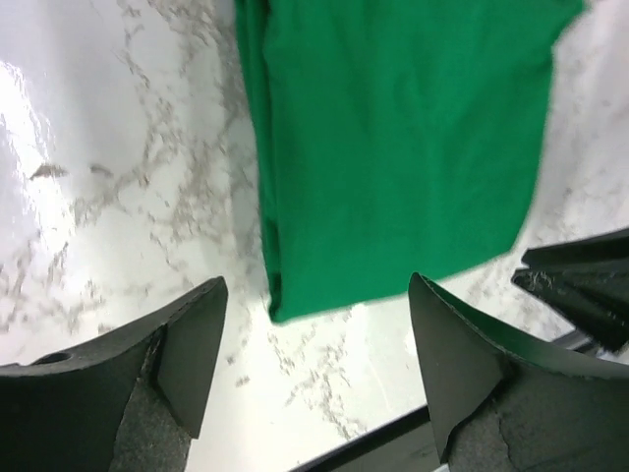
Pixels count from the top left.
Operator: Horizontal alignment with the green cloth near 398,110 requires moving which way, left or right?
Robot: Easy: right.
Operator: How far is the green cloth near 398,110 beyond where the jaws currently end, along the gripper axis?
Robot: 9.1 centimeters.
